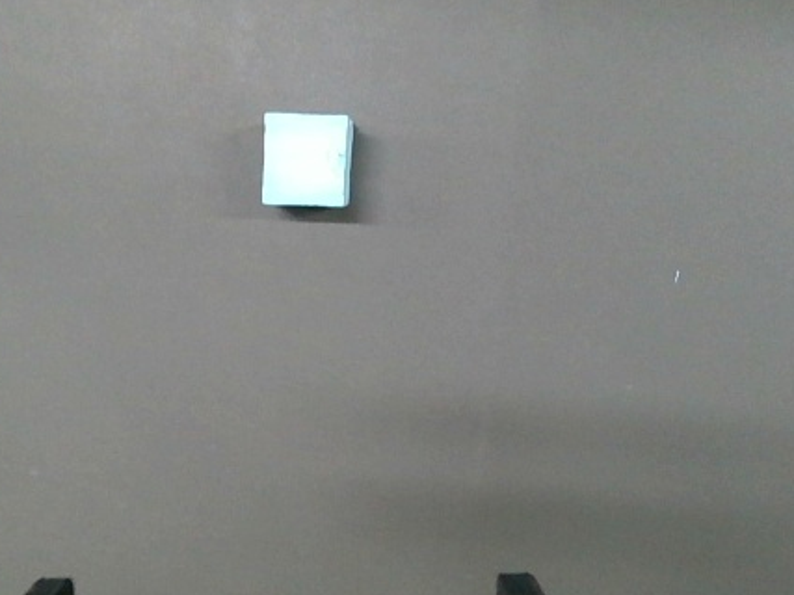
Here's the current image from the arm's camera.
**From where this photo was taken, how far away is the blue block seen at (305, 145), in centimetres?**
about 48.5 cm

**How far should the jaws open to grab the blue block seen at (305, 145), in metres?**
about 0.057 m

